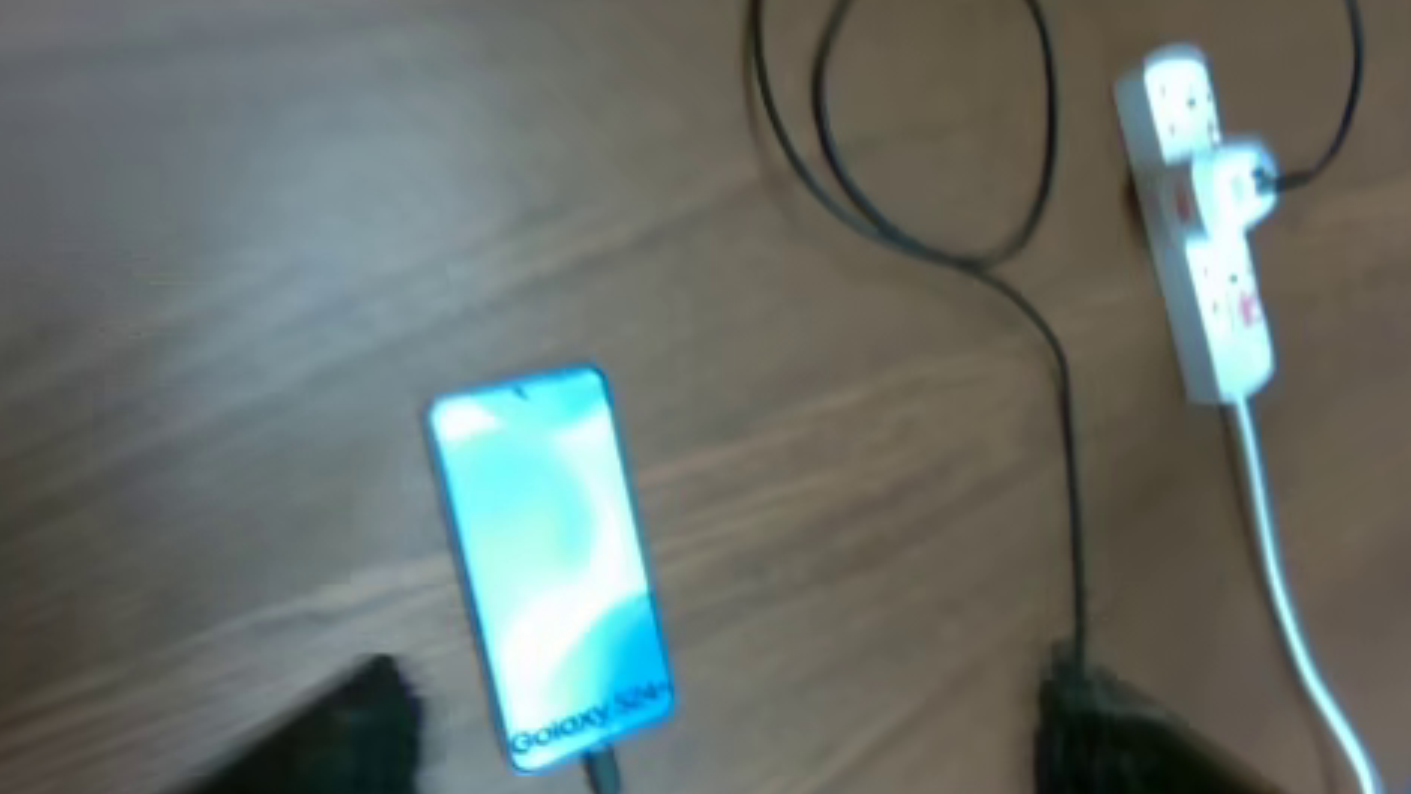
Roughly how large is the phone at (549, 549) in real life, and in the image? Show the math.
Actual span ~ 15.7 cm
Endpoints: (512, 382), (594, 747)
Span in the image = sqrt((594 - 512)**2 + (747 - 382)**2) = 374 px
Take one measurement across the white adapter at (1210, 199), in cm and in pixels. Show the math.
Actual span ~ 21.1 cm
Endpoints: (1174, 45), (1255, 389)
Span in the image = sqrt((1255 - 1174)**2 + (389 - 45)**2) = 353 px
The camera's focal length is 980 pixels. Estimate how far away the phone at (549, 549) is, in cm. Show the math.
Depth = focal length * actual span / span in the image = 980 * 15.7 / 374 = 41.1 cm
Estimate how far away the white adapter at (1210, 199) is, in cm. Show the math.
Depth = focal length * actual span / span in the image = 980 * 21.1 / 353 = 58.6 cm
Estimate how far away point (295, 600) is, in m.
0.36
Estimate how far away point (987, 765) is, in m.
0.52
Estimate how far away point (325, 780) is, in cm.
7.5
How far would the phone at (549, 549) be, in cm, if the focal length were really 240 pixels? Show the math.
Depth = focal length * actual span / span in the image = 240 * 15.7 / 374 = 10.1 cm
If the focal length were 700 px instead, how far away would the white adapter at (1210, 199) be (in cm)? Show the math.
Depth = focal length * actual span / span in the image = 700 * 21.1 / 353 = 41.8 cm
